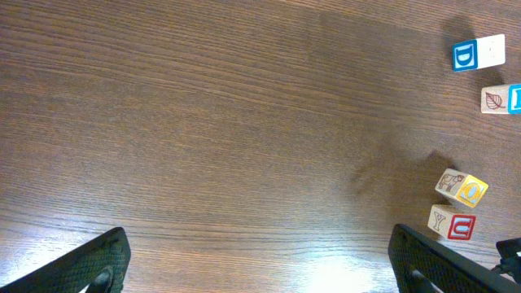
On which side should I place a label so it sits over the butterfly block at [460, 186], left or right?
Right.
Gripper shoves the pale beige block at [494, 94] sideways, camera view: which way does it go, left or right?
Right.
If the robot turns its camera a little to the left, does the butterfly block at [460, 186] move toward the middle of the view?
No.
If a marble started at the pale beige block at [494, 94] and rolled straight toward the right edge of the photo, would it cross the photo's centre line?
No.
